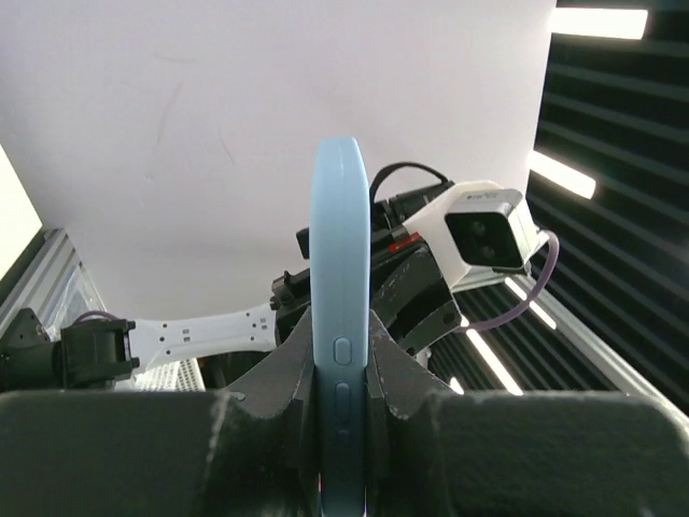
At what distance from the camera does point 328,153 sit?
0.097m

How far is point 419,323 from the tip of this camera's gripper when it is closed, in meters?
0.115

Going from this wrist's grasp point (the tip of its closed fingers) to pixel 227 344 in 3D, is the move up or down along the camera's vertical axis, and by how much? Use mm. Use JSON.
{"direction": "down", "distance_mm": 89}

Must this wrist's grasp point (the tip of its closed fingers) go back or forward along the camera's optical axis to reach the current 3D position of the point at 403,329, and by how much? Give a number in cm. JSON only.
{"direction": "forward", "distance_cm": 10.1}

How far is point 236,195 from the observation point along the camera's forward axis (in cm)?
77.8

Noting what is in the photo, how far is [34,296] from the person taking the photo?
0.614 m

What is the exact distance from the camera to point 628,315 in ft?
8.145

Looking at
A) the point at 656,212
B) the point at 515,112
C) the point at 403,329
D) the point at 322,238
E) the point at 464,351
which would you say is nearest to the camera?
the point at 322,238

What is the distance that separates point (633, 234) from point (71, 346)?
2648 mm

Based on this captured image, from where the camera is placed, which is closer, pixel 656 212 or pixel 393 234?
pixel 393 234

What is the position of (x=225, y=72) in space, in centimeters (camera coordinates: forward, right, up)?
(65.9, -19.3, 30.2)

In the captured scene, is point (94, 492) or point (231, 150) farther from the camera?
point (231, 150)

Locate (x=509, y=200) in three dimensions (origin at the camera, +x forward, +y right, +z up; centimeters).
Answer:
(22.7, 8.7, 3.5)

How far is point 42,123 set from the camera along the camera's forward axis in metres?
0.630

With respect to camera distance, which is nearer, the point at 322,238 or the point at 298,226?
the point at 322,238

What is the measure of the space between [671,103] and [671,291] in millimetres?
932

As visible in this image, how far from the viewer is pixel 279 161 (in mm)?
760

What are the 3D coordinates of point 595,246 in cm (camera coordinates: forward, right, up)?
(259.4, 152.8, 12.0)

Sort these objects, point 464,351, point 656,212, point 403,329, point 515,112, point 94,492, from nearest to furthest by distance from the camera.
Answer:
point 94,492 → point 403,329 → point 515,112 → point 656,212 → point 464,351

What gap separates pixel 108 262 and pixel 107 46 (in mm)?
375

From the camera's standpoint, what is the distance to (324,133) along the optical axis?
752mm

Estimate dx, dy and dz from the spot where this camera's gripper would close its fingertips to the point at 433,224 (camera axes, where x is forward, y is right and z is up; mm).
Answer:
(109, 53, 42)

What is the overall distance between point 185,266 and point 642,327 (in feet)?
8.457

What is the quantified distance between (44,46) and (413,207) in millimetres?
593

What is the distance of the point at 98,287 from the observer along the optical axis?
810 mm

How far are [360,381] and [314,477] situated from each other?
0.023 meters

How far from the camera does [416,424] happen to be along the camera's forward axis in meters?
0.044
